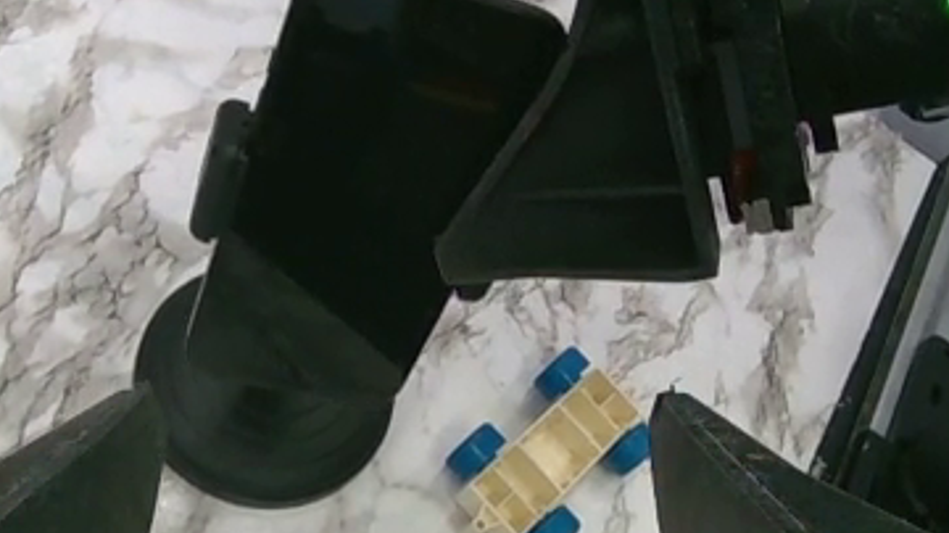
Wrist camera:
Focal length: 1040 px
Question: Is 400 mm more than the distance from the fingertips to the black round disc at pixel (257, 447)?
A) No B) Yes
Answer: B) Yes

